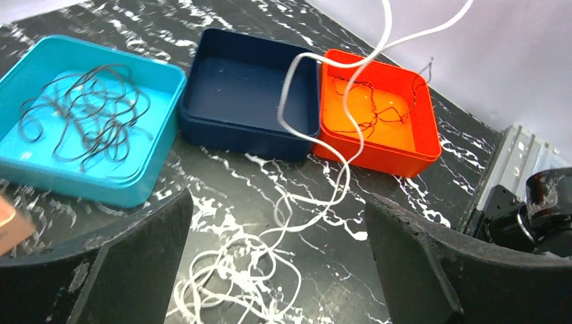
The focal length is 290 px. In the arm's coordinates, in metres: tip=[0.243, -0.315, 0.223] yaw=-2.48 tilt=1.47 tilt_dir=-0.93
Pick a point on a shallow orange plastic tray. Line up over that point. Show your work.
Shallow orange plastic tray: pixel (402, 150)
Going straight down, the gripper lands at: (236, 285)
Offset right in the picture ≈ 0.210 m
Offset up in the picture ≈ 0.174 m
Picture right, in the arm's axes = (cos(yaw), sin(yaw)) = (cos(-2.48), sin(-2.48)) = (-0.789, -0.614)
Picture up, in the arm's axes = (-sin(yaw), cos(yaw)) = (0.614, -0.789)
Move = offset right × picture right + offset up × picture up = 0.210 × (-0.789, -0.614) + 0.174 × (0.614, -0.789) = (-0.059, -0.266) m
New position = tip + move = (0.243, -0.315) + (-0.059, -0.266) = (0.184, -0.581) m
Length of the move = √((-0.059)² + (-0.266)²) = 0.272 m
Already lined up (within 0.02 m)? 0.272 ≥ 0.02, so no
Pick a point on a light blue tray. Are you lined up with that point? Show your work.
Light blue tray: pixel (116, 183)
Going straight down, the gripper lands at: (236, 285)
Offset right in the picture ≈ -0.134 m
Offset up in the picture ≈ 0.080 m
Picture right, in the arm's axes = (cos(yaw), sin(yaw)) = (cos(-2.48), sin(-2.48)) = (-0.789, -0.614)
Picture up, in the arm's axes = (-sin(yaw), cos(yaw)) = (0.614, -0.789)
Move = offset right × picture right + offset up × picture up = -0.134 × (-0.789, -0.614) + 0.080 × (0.614, -0.789) = (0.155, 0.019) m
New position = tip + move = (0.243, -0.315) + (0.155, 0.019) = (0.398, -0.296) m
Length of the move = √(0.155² + 0.019²) = 0.156 m
Lined up (within 0.02 m)? 0.156 ≥ 0.02, so no
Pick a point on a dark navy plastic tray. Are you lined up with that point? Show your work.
Dark navy plastic tray: pixel (241, 64)
Going straight down, the gripper lands at: (236, 285)
Offset right in the picture ≈ -0.022 m
Offset up in the picture ≈ 0.353 m
Picture right, in the arm's axes = (cos(yaw), sin(yaw)) = (cos(-2.48), sin(-2.48)) = (-0.789, -0.614)
Picture up, in the arm's axes = (-sin(yaw), cos(yaw)) = (0.614, -0.789)
Move = offset right × picture right + offset up × picture up = -0.022 × (-0.789, -0.614) + 0.353 × (0.614, -0.789) = (0.234, -0.265) m
New position = tip + move = (0.243, -0.315) + (0.234, -0.265) = (0.477, -0.580) m
Length of the move = √(0.234² + (-0.265)²) = 0.354 m
Lined up (within 0.02 m)? 0.354 ≥ 0.02, so no
